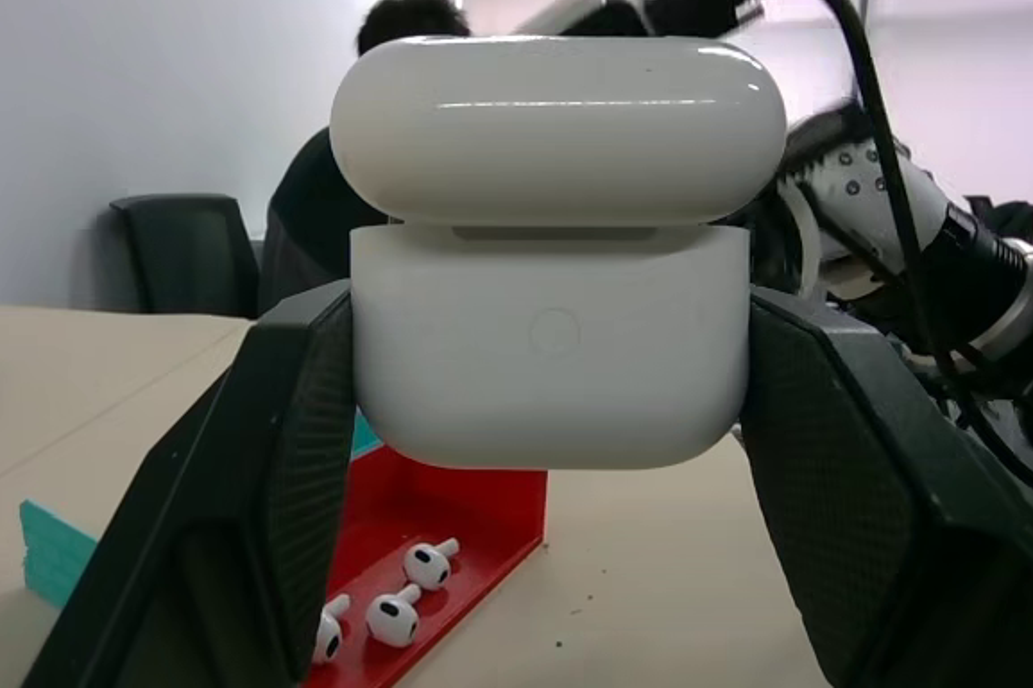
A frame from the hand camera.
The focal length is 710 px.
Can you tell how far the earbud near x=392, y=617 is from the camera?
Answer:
248 millimeters from the camera.
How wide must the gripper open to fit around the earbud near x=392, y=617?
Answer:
The earbud near x=392, y=617: about 18 millimeters.
